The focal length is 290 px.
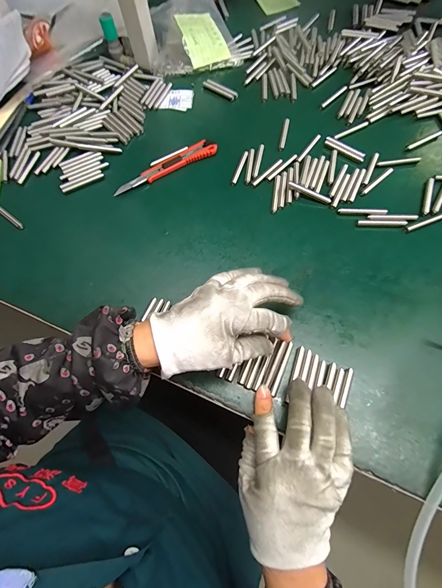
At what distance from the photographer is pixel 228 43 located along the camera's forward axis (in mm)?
503

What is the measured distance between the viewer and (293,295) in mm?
283

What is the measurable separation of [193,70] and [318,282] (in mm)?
422

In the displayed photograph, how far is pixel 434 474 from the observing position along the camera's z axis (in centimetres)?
25.8

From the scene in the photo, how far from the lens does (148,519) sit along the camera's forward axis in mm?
253

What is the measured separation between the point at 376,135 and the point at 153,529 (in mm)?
537

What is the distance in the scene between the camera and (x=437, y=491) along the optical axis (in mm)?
250

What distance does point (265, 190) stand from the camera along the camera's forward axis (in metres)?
0.388

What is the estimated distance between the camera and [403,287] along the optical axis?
0.328 meters

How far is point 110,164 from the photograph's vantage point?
0.417 m

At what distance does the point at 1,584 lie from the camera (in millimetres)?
140

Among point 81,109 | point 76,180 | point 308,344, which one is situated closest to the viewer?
point 308,344

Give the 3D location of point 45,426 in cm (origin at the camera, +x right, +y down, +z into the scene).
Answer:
(-16.0, 12.0, 26.5)

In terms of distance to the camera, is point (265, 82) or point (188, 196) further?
point (265, 82)

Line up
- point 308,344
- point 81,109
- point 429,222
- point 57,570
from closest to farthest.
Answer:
point 57,570 < point 308,344 < point 429,222 < point 81,109

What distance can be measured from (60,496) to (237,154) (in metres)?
0.427

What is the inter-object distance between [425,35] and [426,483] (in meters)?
0.655

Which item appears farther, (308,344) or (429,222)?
(429,222)

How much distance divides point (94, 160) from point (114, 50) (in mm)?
239

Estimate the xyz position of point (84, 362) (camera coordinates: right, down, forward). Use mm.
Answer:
(-111, 56, 237)

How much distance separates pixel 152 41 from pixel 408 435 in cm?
65.6

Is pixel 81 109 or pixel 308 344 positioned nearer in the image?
pixel 308 344

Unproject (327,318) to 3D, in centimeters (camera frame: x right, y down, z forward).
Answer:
(11.7, 2.7, 32.0)
